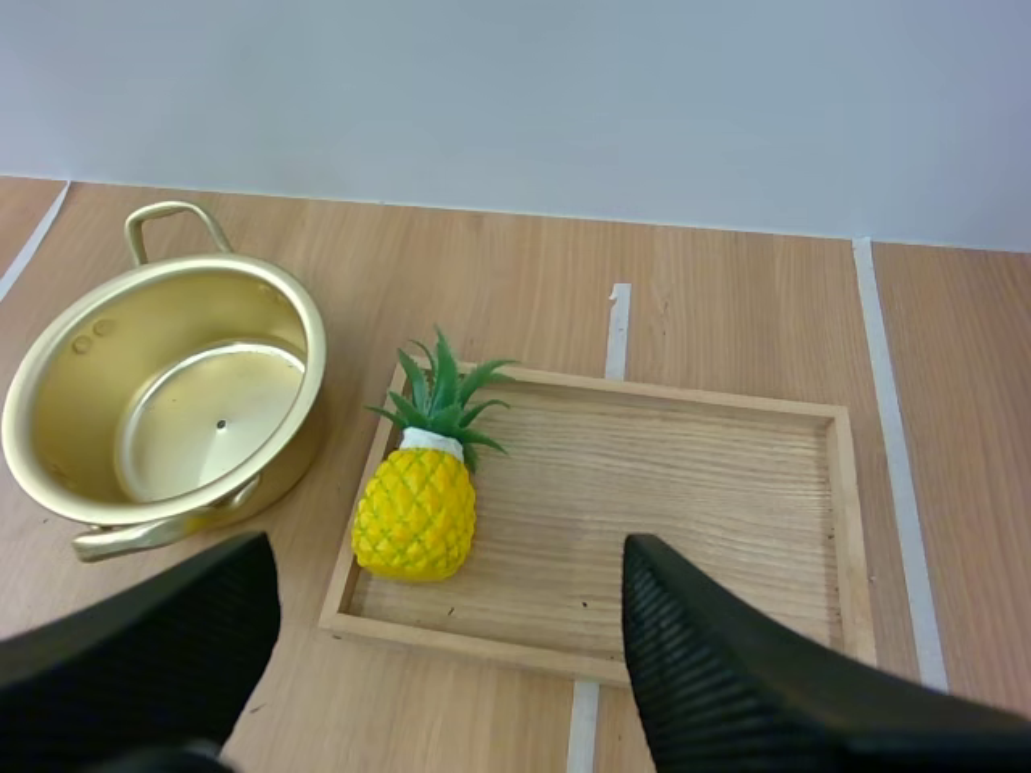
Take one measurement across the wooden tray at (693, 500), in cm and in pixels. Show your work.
Physical size ≈ 16.6 cm
Edges: (589, 698), (627, 384)
Apparent size = √((627 − 589)² + (698 − 384)²) = 316 px
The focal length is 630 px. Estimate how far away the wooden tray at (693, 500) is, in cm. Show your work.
Distance from the camera = focal length × physical size / apparent size = 630 × 16.6 / 316 = 33.1 cm
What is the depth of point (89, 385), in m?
0.36
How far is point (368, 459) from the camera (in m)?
0.34
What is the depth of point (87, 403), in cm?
35.8
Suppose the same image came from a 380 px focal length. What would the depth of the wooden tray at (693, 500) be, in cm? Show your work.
Distance from the camera = focal length × physical size / apparent size = 380 × 16.6 / 316 = 20.0 cm
